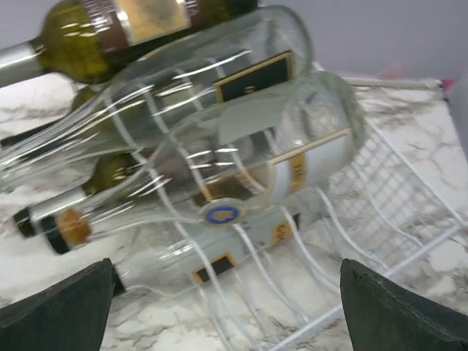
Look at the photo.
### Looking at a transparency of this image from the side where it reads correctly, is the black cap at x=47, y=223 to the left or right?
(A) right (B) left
(B)

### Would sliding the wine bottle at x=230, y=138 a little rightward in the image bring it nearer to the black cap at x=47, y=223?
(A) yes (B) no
(B)

